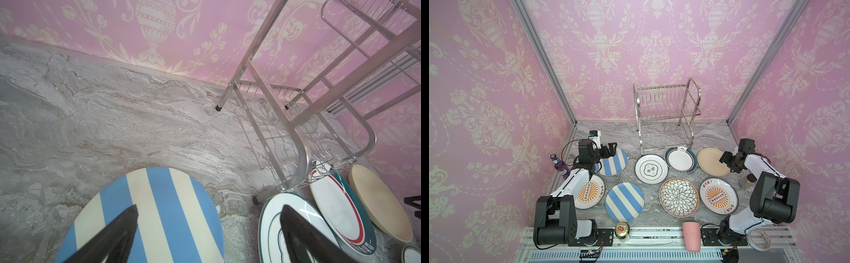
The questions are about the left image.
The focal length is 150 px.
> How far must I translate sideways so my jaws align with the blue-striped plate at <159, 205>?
7.5 cm to the left, approximately.
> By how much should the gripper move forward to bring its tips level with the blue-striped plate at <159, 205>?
Looks like 9.5 cm.
